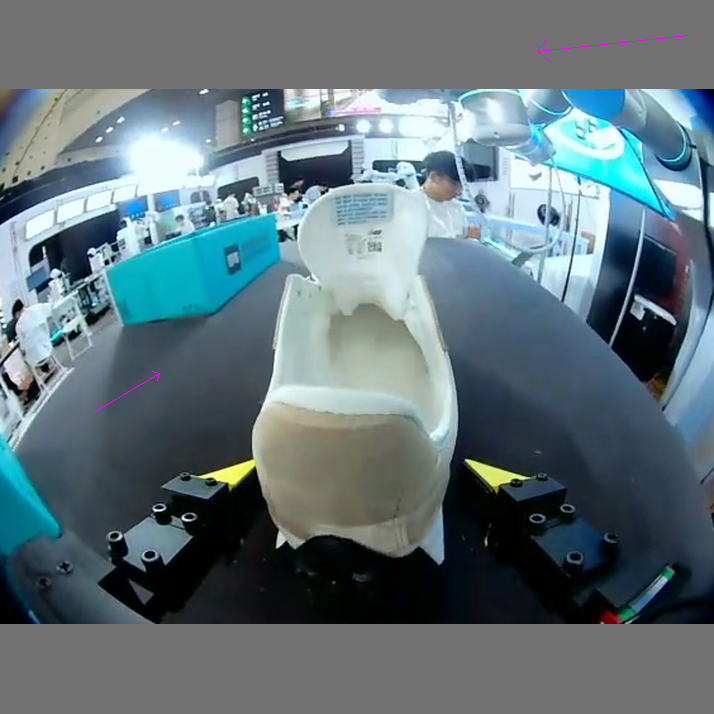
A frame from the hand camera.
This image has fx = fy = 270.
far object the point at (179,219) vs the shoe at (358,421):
point at (179,219)
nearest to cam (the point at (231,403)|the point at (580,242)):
point at (231,403)
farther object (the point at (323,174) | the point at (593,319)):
point at (323,174)
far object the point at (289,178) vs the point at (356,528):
point at (289,178)
